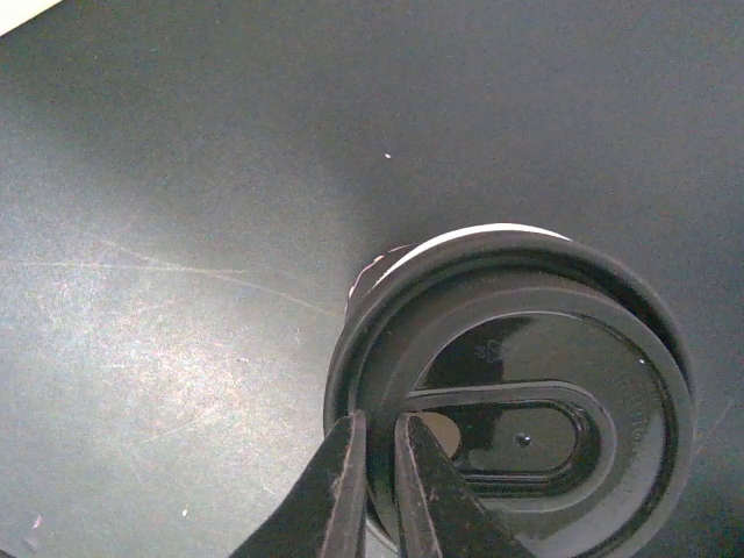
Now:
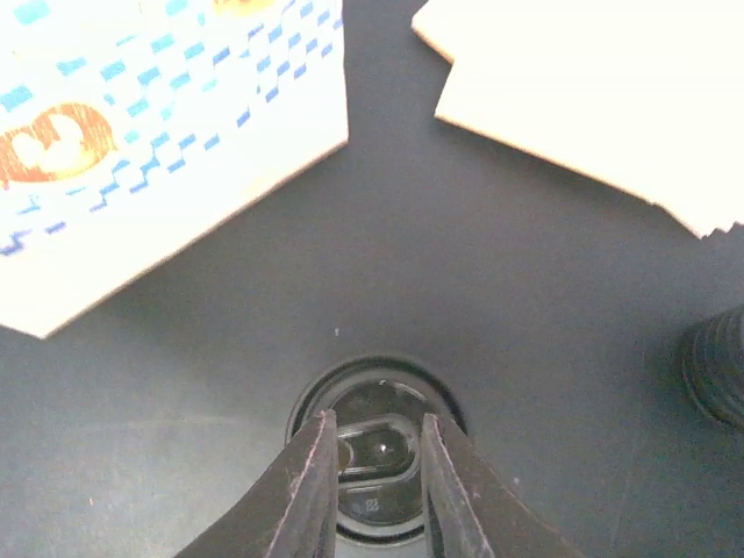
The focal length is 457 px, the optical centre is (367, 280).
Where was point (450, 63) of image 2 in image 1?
out of view
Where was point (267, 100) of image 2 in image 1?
out of view
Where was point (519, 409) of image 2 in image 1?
hidden
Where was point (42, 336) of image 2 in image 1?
out of view
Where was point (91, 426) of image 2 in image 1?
out of view
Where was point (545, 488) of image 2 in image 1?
hidden
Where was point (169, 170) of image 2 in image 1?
out of view
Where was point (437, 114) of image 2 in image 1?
out of view
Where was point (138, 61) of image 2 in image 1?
out of view
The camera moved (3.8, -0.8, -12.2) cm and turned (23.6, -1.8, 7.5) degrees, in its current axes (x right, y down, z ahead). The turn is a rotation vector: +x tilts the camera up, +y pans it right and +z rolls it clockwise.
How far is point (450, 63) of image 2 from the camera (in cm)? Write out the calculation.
In image 1: out of view, so can't triangulate
Estimated depth ≈ 41.9 cm
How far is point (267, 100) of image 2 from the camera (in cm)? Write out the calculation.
In image 1: out of view, so can't triangulate
Estimated depth ≈ 27.1 cm
